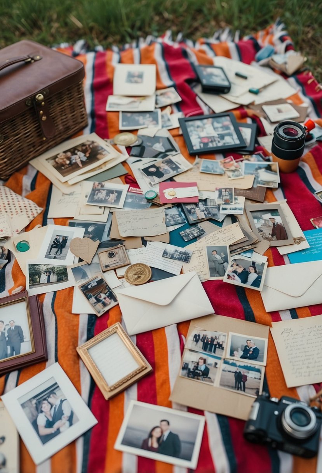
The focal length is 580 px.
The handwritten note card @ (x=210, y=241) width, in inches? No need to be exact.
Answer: 3 in
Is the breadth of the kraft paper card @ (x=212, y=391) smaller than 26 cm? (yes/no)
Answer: yes
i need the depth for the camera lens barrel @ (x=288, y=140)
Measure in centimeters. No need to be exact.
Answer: 128 cm
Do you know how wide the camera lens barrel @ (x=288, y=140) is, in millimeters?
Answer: 86 mm
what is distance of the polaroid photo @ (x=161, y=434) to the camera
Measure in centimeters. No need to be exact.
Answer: 99 cm
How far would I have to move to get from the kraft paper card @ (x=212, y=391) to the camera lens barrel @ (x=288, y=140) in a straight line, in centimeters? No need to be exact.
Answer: 58 cm
